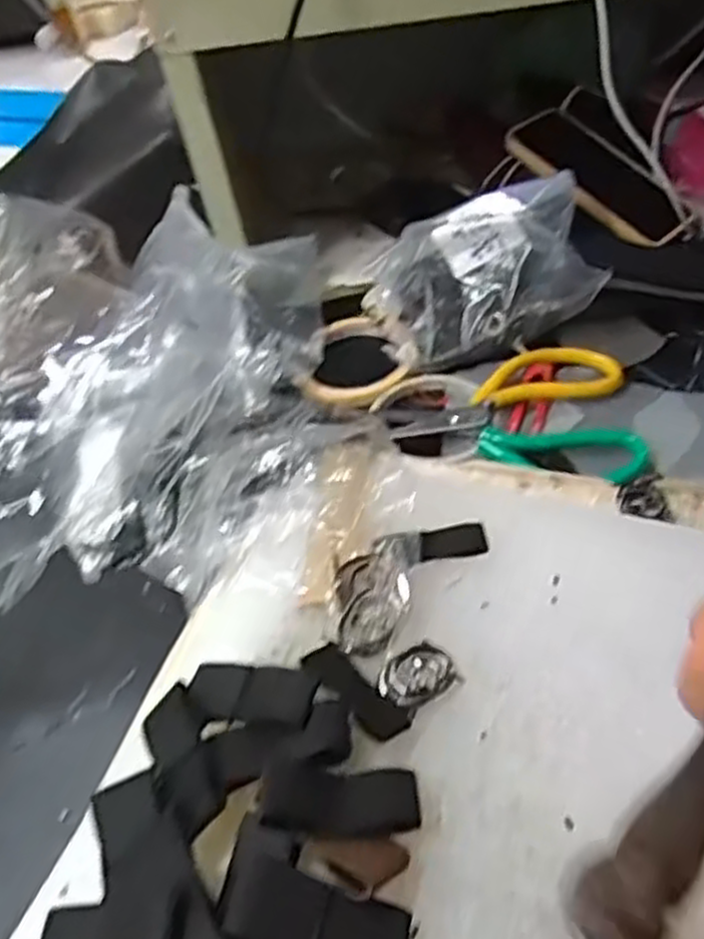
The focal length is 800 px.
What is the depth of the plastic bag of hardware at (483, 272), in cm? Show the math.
Endpoints: (363, 301), (572, 217)
Physical span ≈ 16.9 cm
Span in pixels = √((572 − 363)² + (301 − 217)²) = 225 px
Distance = focal length × physical span ÷ span in pixels = 800 × 16.9 ÷ 225 = 60.1 cm
